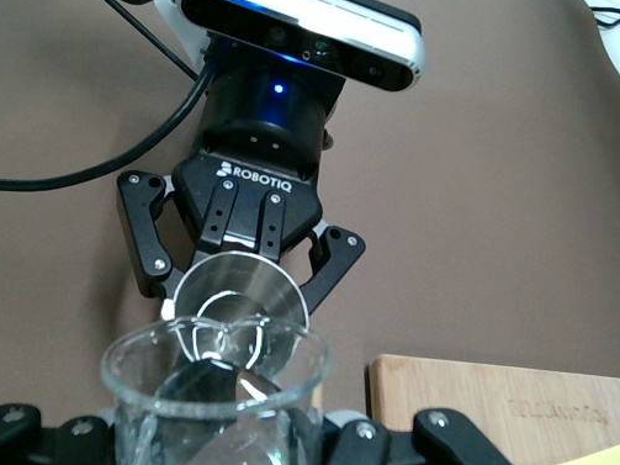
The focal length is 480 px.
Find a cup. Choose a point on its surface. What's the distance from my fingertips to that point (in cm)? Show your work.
Where the fingertips would meet: pixel (239, 386), depth ≈ 16.4 cm
Cup: pixel (220, 423), depth ≈ 9.9 cm
Ahead = object depth - fingertip depth = 9.9 - 16.4 = -6.5 cm
Right of the fingertips ≈ 0.0 cm
Down from the fingertips ≈ -1.6 cm
Total distance = sqrt(ahead^2 + right^2 + down^2) = sqrt((-6.5)^2 + 0.0^2 + (-1.6)^2) = 6.7 cm
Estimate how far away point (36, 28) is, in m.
0.417
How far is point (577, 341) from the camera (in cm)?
34.8
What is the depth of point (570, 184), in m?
0.444
